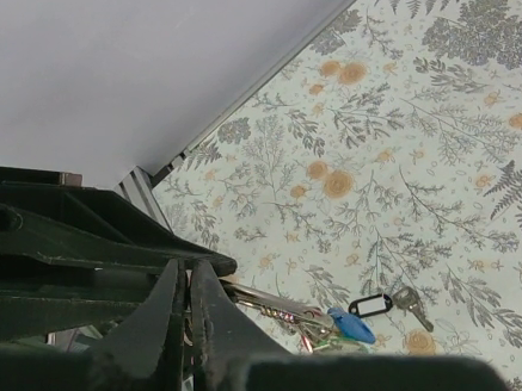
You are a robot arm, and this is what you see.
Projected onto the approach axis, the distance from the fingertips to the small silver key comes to 165 mm.
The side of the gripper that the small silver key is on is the right.
